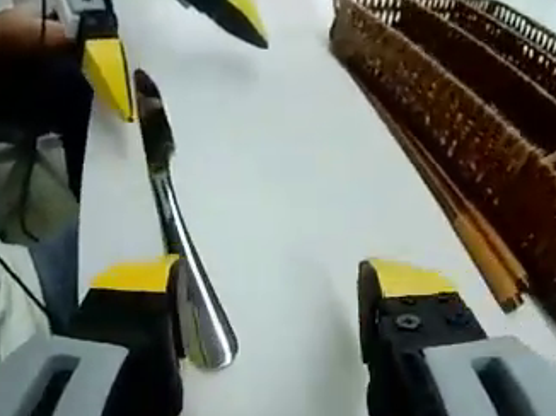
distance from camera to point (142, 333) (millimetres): 76
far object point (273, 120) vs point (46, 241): point (46, 241)
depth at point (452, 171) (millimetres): 198
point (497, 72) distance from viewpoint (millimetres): 231
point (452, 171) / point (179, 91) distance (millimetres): 191
